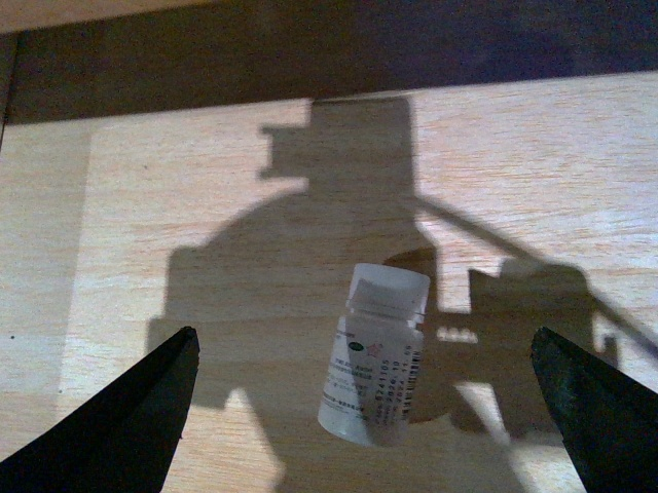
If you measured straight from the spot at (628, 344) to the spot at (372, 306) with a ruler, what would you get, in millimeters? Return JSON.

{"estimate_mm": 86}

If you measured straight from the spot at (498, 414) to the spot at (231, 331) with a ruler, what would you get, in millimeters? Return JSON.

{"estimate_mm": 101}

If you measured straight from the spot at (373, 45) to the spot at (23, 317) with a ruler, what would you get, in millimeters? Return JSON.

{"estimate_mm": 194}

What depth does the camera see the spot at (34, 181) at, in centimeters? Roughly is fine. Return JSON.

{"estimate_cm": 19}

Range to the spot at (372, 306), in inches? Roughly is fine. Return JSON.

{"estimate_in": 5}

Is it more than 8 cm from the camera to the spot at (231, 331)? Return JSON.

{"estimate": true}

